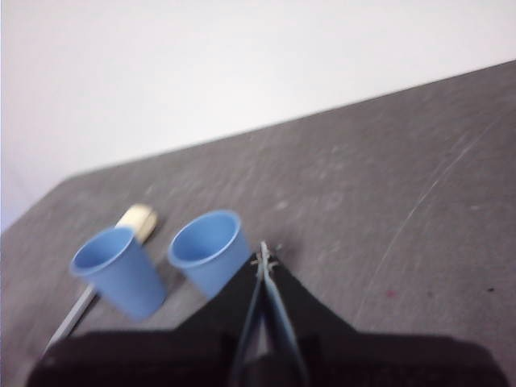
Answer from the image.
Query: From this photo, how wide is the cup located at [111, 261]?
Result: I'd put it at 73 mm.
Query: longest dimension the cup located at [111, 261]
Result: Looks like 123 mm.
